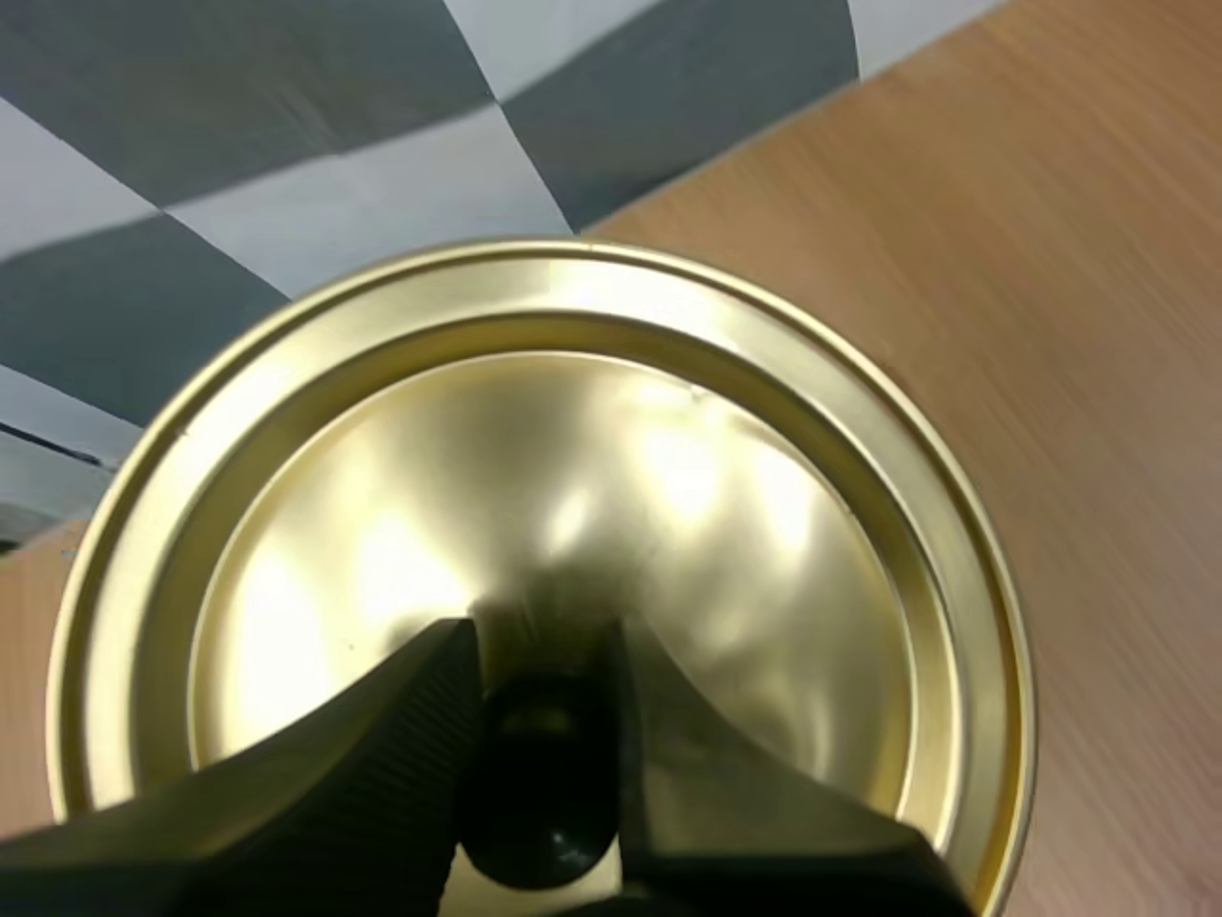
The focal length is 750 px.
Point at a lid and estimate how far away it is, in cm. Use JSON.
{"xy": [545, 440], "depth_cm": 14.9}
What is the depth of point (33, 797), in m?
0.344
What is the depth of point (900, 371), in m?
0.298
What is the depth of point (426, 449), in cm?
14.8
